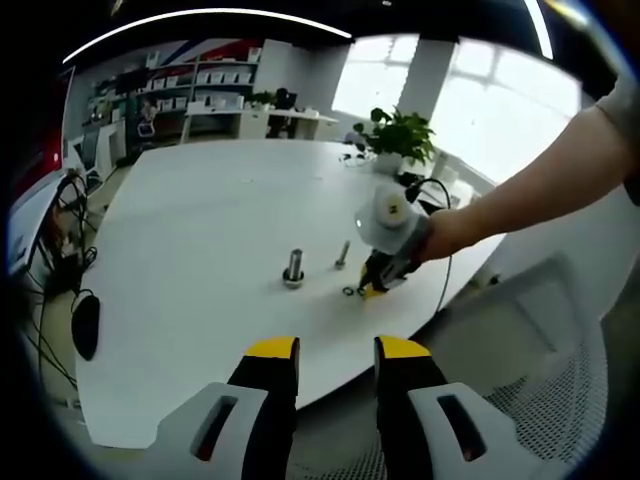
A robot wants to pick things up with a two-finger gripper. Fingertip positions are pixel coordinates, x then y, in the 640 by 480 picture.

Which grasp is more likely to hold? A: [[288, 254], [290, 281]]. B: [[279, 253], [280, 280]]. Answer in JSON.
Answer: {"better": "A", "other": "slips"}

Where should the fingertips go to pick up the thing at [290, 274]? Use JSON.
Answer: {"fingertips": [[275, 266], [312, 265]]}

